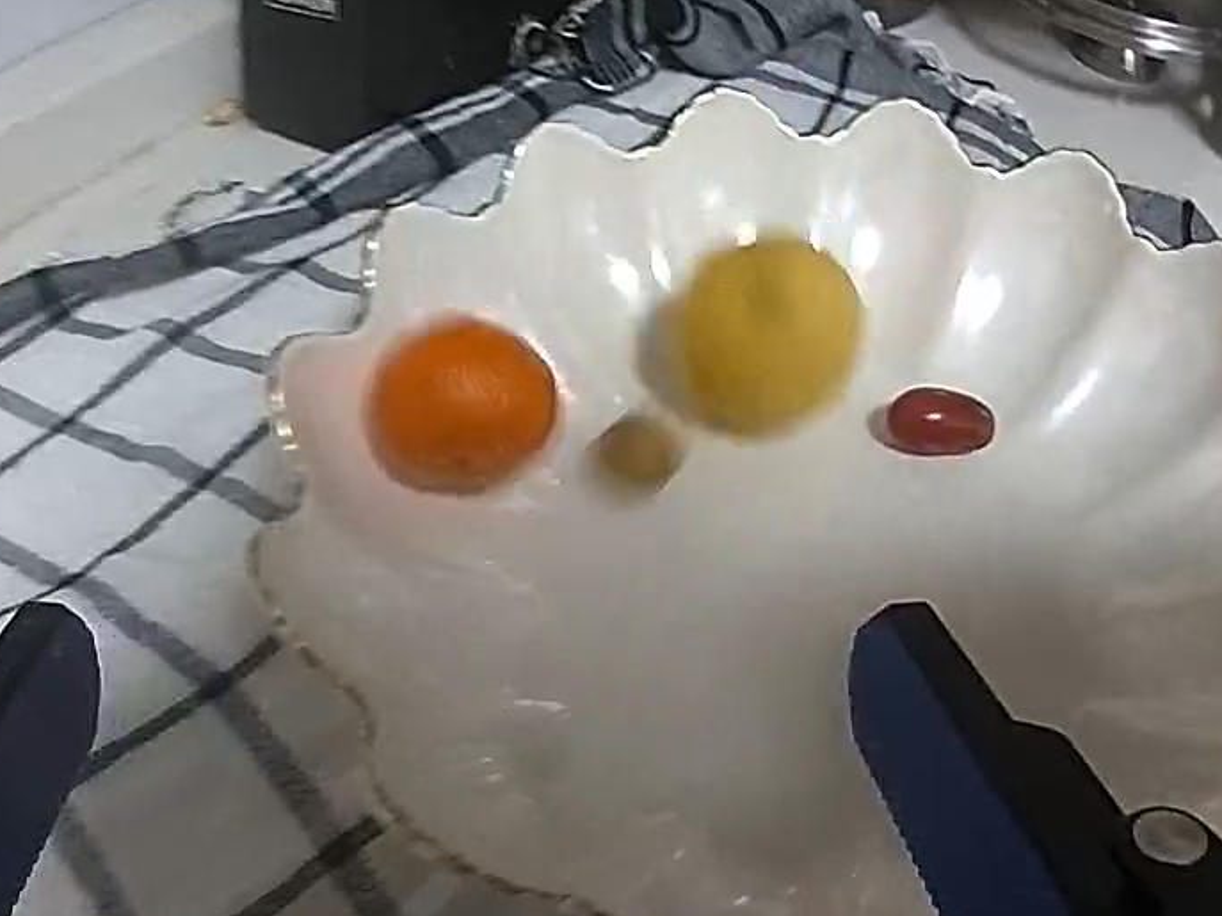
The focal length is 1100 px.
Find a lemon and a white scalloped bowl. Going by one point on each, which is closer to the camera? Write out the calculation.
Lemon: at (767, 321), depth: about 30.0 cm
White scalloped bowl: at (598, 689), depth: about 25.8 cm
Depths: 25.8 < 30.0
Closer to the camera: white scalloped bowl
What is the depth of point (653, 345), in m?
0.338
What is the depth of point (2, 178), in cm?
43.7
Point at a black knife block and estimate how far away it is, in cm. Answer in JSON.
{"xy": [381, 8], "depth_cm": 42.8}
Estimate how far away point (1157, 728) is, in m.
0.220
